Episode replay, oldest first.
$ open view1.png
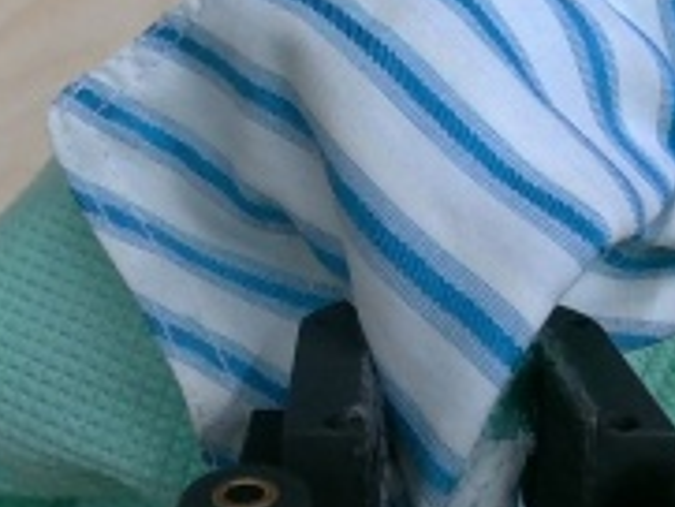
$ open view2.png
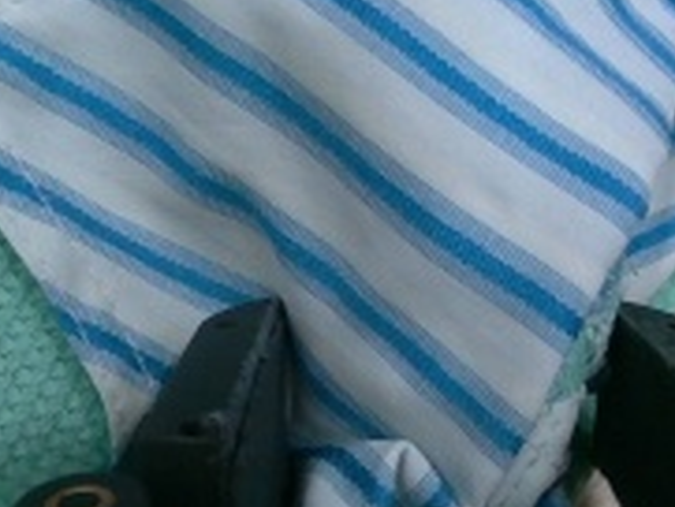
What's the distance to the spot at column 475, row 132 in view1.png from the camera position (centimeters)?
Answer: 8.8
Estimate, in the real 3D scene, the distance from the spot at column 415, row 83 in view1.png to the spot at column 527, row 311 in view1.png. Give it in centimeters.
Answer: 2.8
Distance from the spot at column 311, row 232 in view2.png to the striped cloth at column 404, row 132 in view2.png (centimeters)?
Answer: 1.6
